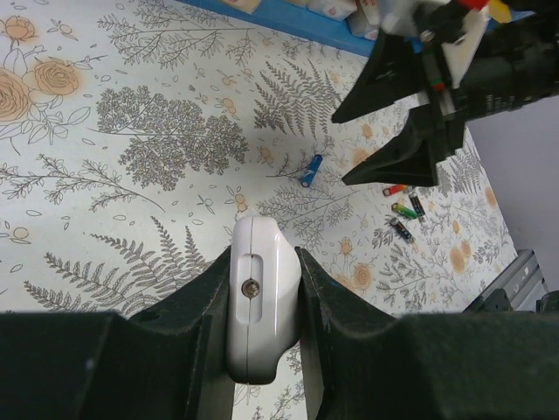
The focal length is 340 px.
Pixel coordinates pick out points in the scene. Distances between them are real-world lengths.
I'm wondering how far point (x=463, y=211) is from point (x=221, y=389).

about 22.8 inches

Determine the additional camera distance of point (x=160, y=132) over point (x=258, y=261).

about 7.2 inches

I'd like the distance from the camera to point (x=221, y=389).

about 3.5 inches

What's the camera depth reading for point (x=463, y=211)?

about 22.1 inches

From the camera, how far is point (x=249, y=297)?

about 3.7 inches

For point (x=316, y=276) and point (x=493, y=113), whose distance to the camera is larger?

point (x=493, y=113)

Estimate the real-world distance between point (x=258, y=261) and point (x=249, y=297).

about 0.4 inches

